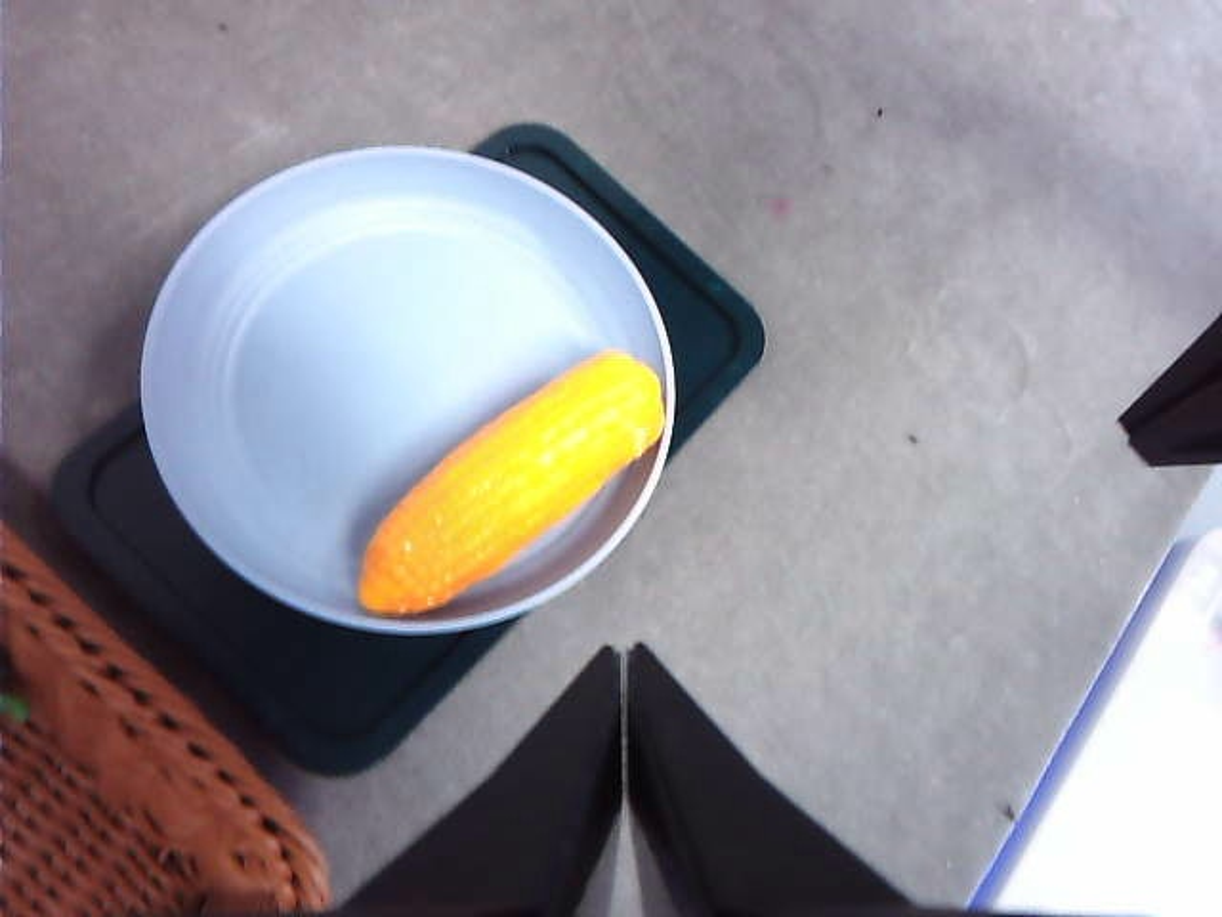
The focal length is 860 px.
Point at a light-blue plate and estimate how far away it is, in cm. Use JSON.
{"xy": [379, 297], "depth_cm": 37.6}
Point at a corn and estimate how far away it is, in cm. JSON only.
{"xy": [545, 457], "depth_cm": 32.0}
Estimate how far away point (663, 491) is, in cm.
38.1
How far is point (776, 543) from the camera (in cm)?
38.3
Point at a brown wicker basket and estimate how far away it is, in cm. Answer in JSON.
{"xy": [134, 812], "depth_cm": 28.3}
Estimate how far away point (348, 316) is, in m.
0.371
